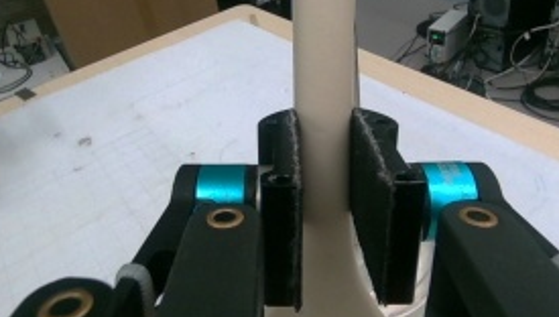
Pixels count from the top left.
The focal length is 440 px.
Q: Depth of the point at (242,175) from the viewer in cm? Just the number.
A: 8.3
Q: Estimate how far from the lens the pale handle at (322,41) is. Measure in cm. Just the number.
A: 9.5
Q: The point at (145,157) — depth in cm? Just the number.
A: 50.7
